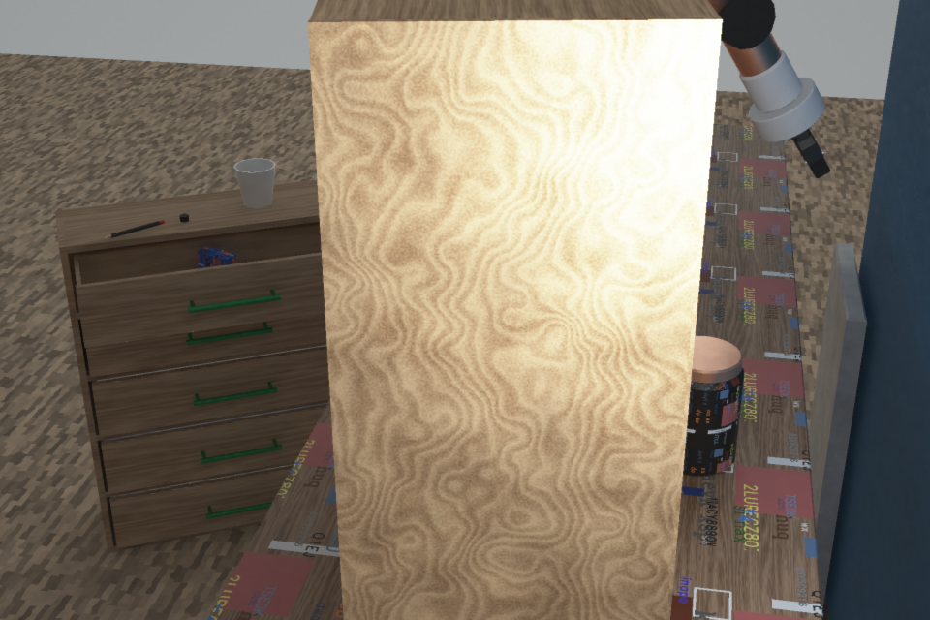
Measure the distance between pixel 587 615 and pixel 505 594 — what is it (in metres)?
0.067

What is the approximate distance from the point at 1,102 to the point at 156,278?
3460mm

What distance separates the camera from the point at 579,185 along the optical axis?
0.829 meters

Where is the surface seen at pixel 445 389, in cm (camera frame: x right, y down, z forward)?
(-1.4, 5.6, 89.7)

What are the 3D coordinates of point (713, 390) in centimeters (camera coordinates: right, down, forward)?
(24.8, 8.1, 128.7)

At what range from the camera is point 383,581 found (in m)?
0.972

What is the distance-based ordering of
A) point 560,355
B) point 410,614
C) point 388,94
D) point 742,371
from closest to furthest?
point 388,94, point 560,355, point 410,614, point 742,371

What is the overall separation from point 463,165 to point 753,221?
1.204 meters

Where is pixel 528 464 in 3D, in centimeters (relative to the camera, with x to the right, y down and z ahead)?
(4.6, 11.1, 92.5)

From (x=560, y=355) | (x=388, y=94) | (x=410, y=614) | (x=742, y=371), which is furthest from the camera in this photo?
(x=742, y=371)

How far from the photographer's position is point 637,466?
927 millimetres

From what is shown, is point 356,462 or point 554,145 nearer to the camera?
point 554,145

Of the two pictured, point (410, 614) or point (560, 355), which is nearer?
point (560, 355)

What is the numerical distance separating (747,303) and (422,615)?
2.795 feet

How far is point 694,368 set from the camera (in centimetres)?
128.7

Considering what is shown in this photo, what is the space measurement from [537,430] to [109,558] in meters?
1.926

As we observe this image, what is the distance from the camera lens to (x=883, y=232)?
2166mm

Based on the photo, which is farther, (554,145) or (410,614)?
(410,614)

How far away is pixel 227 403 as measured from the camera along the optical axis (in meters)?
2.564

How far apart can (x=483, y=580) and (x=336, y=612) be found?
0.231 meters

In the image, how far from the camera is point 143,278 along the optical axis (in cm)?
225.1

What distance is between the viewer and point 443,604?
983 millimetres

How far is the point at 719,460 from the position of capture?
52.33 inches
